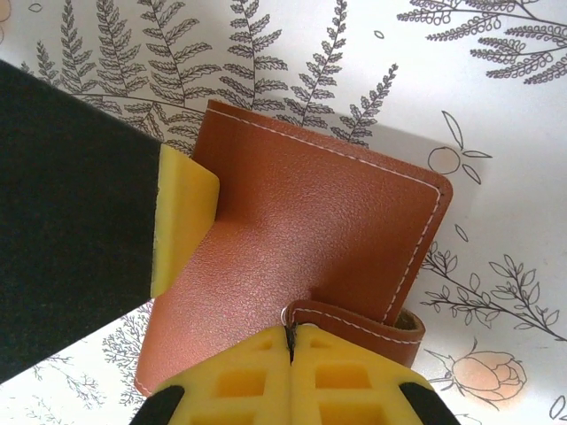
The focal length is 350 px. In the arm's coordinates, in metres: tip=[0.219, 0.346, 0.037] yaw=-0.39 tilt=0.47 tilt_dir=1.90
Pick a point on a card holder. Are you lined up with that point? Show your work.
Card holder: pixel (328, 221)
Spot straight below the gripper: (312, 311)
Error right in the image ≈ 0.008 m
Error up in the image ≈ 0.033 m
Image right, in the arm's axes = (cos(yaw), sin(yaw)) = (cos(-0.39), sin(-0.39)) = (0.925, -0.380)
Image up, in the arm's axes = (-sin(yaw), cos(yaw)) = (0.380, 0.925)
Move = error right × image right + error up × image up = 0.008 × (0.925, -0.380) + 0.033 × (0.380, 0.925) = (0.020, 0.027) m
Goal = tip + move = (0.219, 0.346) + (0.020, 0.027) = (0.239, 0.373) m
Length of the move = √(0.020² + 0.027²) = 0.034 m
Lined up (within 0.02 m)? 0.034 ≥ 0.02, so no
